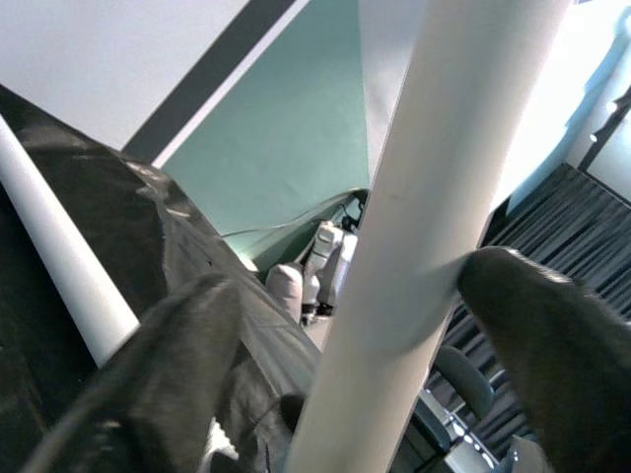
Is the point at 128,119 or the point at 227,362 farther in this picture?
the point at 128,119

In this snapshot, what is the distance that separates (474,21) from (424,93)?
1.7 cm

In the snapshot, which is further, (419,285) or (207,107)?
(207,107)

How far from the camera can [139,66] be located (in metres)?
0.59

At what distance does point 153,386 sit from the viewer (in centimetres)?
6.1

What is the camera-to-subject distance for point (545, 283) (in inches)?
2.97

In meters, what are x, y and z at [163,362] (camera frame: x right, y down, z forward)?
(-0.026, 0.021, 0.065)

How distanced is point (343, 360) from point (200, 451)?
42 mm

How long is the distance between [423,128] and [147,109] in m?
0.66

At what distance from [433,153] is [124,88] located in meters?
0.63

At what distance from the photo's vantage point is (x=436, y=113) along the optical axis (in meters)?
0.09

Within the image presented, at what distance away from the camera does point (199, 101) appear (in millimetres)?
655

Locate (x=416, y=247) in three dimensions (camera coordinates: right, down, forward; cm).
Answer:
(2.2, 0.3, 9.3)

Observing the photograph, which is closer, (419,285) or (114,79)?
(419,285)

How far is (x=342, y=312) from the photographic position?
10.4 centimetres

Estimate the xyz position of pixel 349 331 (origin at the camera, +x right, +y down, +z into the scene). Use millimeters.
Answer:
(7, 25, 102)

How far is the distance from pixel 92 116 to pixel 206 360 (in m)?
0.63

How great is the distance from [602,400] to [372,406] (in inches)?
2.17

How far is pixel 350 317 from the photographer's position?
0.10 meters

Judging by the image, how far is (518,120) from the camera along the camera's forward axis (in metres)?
0.09

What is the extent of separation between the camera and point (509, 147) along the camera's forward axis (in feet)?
0.31
